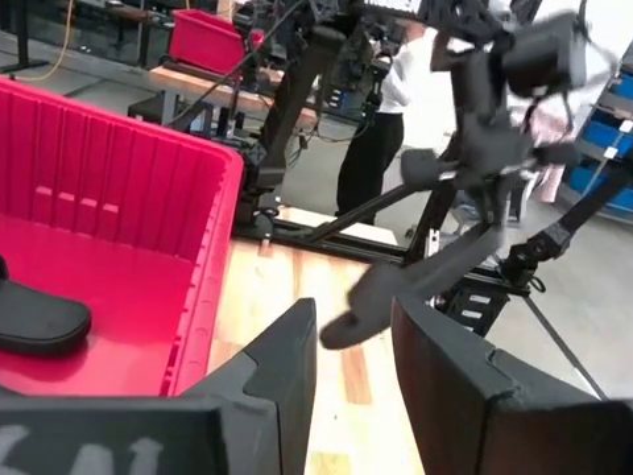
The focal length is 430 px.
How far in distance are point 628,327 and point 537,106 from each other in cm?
338.1

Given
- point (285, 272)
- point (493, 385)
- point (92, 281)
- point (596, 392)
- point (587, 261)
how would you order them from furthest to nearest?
point (587, 261)
point (596, 392)
point (285, 272)
point (92, 281)
point (493, 385)

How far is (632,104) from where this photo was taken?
4.669 metres

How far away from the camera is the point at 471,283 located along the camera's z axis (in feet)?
3.069

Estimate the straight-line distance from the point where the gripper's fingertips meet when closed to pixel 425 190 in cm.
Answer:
43.4

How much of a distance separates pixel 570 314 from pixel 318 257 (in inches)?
110.36

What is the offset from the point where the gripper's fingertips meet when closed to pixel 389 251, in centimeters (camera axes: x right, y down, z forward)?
(15.0, 1.0, 82.9)

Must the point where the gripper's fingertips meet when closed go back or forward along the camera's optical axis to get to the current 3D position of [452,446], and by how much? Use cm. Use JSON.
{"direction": "back", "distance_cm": 3.9}

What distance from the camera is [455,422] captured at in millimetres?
68

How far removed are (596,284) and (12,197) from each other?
13.473ft

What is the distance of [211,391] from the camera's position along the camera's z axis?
61mm

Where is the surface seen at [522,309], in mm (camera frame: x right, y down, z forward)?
(1403, 488, 2873)

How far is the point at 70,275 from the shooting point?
600 mm

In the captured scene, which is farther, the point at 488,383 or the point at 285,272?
the point at 285,272

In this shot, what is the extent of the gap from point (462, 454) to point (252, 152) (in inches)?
29.81

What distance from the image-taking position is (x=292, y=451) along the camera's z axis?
0.066 metres

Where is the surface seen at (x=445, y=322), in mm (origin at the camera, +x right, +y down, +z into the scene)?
(26, 17, 86)

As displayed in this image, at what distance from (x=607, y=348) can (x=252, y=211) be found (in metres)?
2.824

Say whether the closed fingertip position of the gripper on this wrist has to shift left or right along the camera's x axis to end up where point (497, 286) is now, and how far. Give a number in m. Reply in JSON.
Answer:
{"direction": "right", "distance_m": 0.392}

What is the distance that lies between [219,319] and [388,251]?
1.450 feet

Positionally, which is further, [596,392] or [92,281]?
[596,392]

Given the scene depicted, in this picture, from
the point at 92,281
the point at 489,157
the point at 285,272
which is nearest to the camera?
the point at 489,157

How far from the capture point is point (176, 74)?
2.020 metres

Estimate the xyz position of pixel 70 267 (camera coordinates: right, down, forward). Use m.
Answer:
(-0.355, 0.043, 0.613)

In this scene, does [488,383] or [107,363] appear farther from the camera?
[107,363]

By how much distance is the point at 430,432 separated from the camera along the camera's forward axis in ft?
0.261

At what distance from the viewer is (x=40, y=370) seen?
18.06 inches
